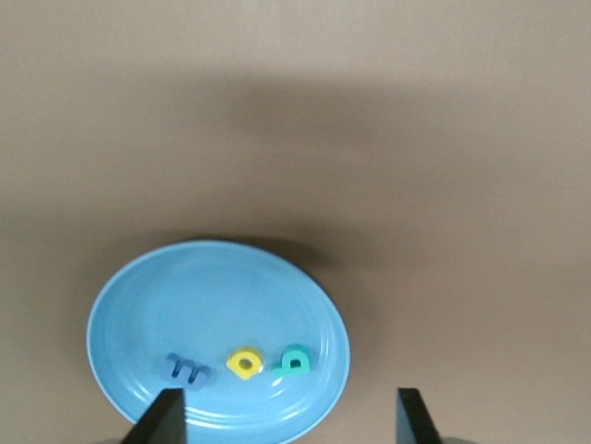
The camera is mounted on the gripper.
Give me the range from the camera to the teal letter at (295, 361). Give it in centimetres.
Depth: 37.1 centimetres.
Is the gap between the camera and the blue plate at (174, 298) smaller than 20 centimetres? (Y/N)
N
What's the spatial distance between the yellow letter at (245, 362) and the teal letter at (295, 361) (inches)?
I'd say 1.6 inches.
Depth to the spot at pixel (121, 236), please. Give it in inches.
13.4 inches or so.
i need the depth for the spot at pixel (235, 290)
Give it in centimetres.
35.0 centimetres, roughly.
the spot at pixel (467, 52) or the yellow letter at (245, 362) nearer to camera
The closer one is the spot at pixel (467, 52).
